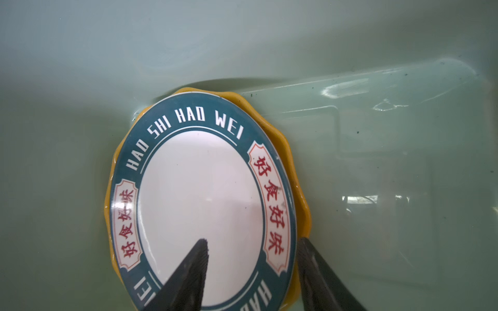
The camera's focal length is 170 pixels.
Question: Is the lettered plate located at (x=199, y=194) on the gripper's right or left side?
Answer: left

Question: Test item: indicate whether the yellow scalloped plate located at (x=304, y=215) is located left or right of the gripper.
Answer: right

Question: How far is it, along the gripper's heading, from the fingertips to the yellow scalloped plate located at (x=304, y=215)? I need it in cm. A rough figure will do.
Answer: roughly 2 cm

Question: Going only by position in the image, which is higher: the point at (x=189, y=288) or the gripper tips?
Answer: the gripper tips

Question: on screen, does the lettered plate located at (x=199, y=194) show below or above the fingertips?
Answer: above

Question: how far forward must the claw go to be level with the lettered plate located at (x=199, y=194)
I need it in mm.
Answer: roughly 55 mm

